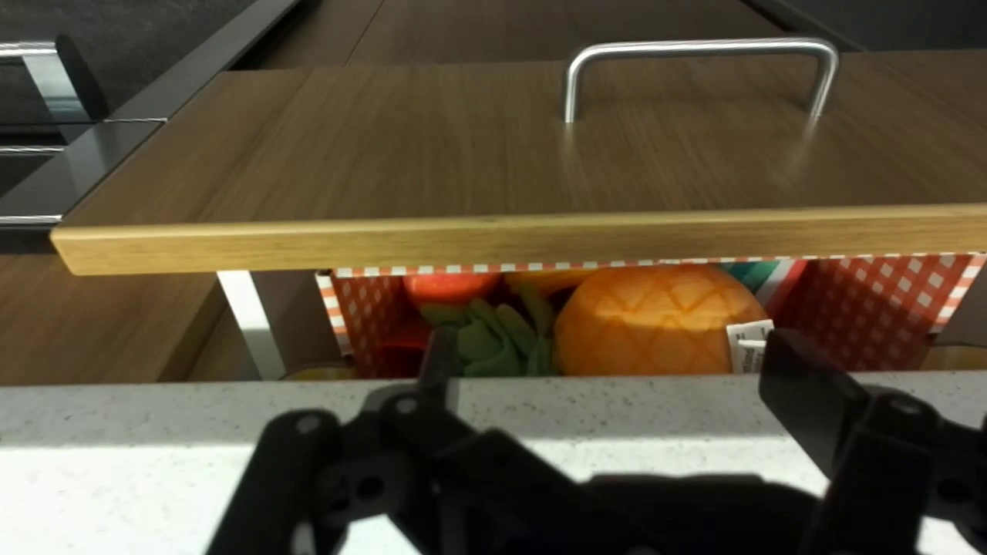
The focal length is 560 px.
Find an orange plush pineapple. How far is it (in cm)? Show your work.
Location: (645, 314)
Edges: (556, 321), (765, 318)
Apparent span = √((765 − 556)² + (321 − 318)²) = 209 px
Physical span ≈ 9.0 cm
Depth = focal length × physical span ÷ apparent span = 560 × 9.0 ÷ 209 = 24.1 cm
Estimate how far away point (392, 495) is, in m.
0.117
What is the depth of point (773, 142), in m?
0.210
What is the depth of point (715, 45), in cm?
20.8
